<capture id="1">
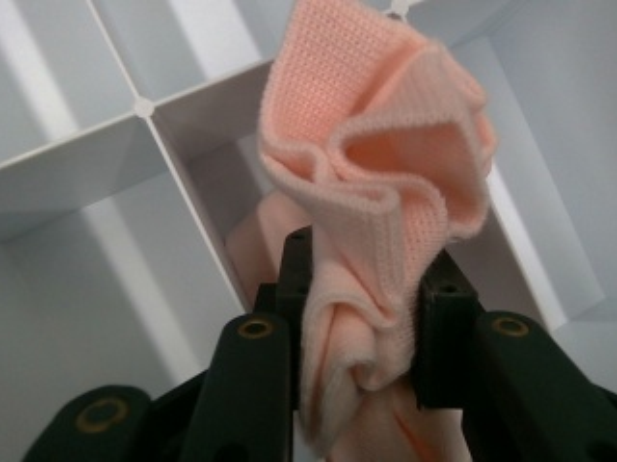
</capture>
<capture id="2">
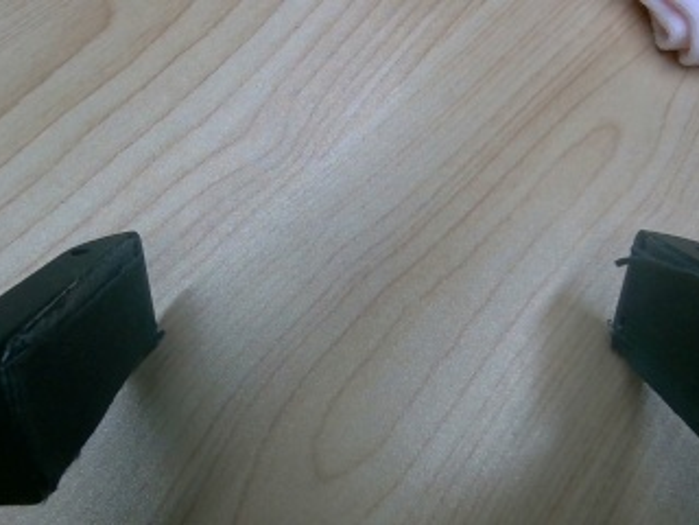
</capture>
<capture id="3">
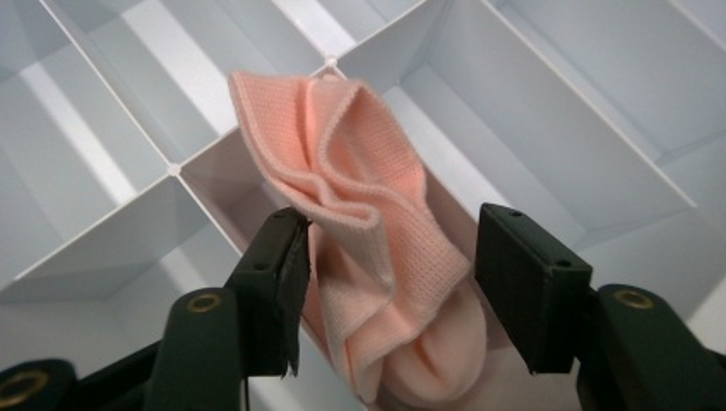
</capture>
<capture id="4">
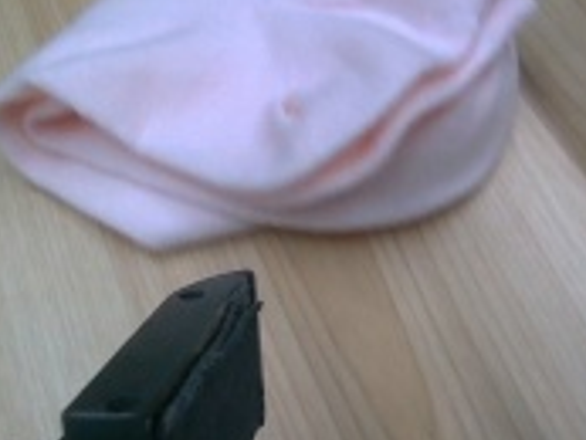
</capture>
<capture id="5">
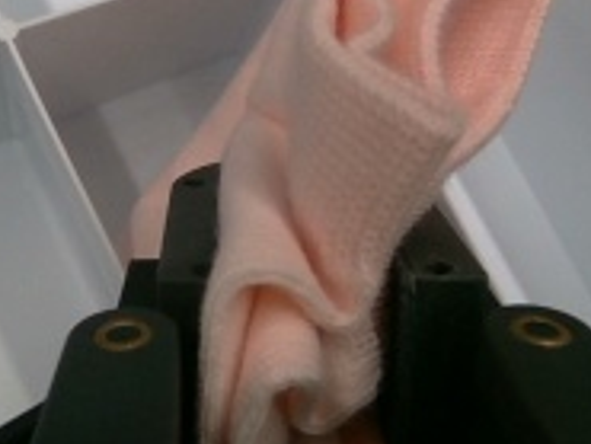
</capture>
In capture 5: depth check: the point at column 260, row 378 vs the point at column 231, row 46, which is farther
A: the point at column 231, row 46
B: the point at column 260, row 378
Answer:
A
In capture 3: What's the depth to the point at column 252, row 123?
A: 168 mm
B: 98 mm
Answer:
B
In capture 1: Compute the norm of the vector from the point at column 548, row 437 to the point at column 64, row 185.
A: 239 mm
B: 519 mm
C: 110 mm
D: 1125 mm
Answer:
C
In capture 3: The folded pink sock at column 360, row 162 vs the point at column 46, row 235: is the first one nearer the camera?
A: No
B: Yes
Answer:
B
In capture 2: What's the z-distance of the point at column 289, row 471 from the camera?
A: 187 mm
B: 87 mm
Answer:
B
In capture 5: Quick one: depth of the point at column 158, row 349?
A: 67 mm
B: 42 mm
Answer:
A
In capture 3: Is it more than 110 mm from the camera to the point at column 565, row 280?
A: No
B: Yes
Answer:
A
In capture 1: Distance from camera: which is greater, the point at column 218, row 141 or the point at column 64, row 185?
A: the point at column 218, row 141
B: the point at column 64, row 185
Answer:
A
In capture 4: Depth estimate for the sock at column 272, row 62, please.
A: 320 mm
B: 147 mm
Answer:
B
